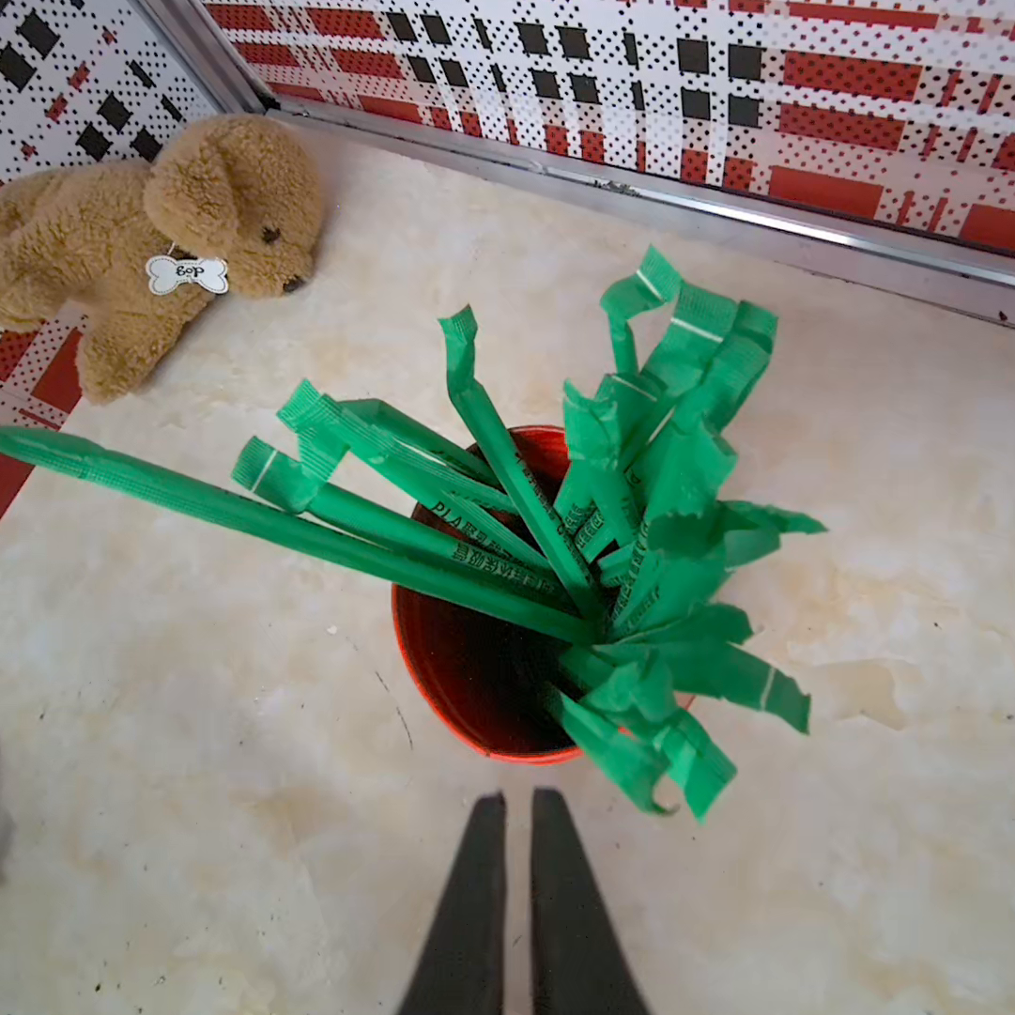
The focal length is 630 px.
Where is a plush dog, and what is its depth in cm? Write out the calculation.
Position in the image: (75, 227)
Edges: (2, 327), (300, 145)
Span in the image = √((300 − 2)² + (327 − 145)²) = 349 px
Physical span ≈ 22.4 cm
Depth = focal length × physical span ÷ span in the image = 630 × 22.4 ÷ 349 = 40.4 cm
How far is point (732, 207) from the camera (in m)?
0.425
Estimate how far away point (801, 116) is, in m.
0.372
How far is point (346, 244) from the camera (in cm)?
49.4
